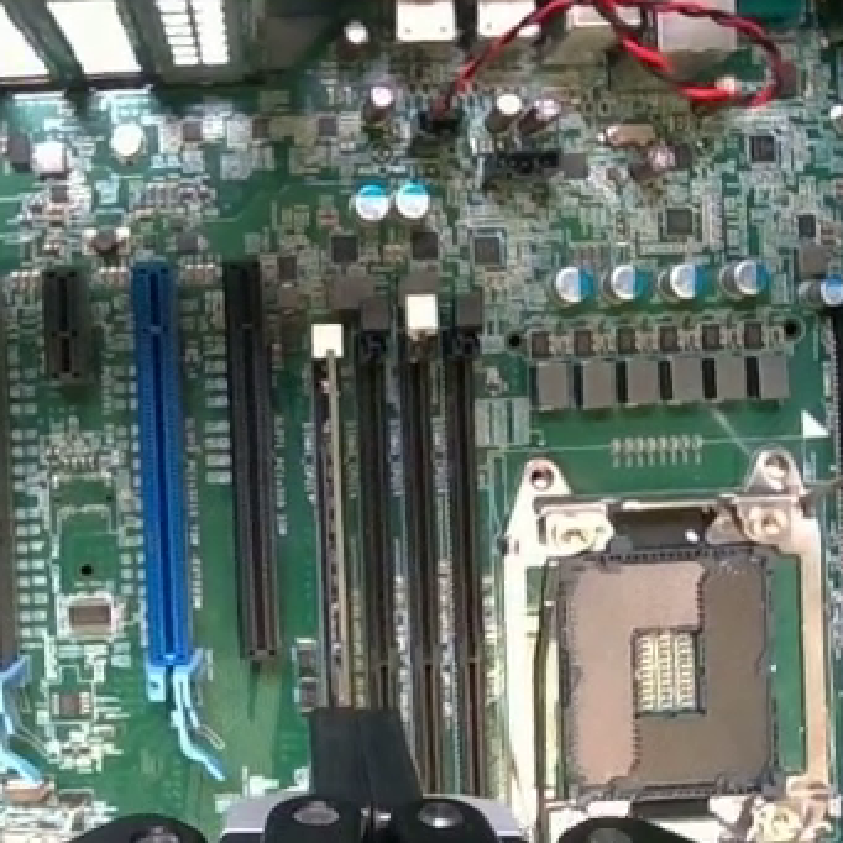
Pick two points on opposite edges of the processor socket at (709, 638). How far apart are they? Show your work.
Real size: about 7.7 cm
Edges: (502, 646), (824, 635)
Size in pixels = sqrt((824 - 502)^2 + (646 - 635)^2) = 322 px
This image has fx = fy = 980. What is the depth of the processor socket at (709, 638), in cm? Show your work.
Distance = focal length * real size / size in pixels = 980 * 7.7 / 322 = 23.4 cm
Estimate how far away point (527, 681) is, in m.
0.228
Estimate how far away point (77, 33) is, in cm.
19.9
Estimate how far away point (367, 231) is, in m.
0.229
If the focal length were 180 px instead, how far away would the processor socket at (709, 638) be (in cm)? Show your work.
Distance = focal length * real size / size in pixels = 180 * 7.7 / 322 = 4.3 cm
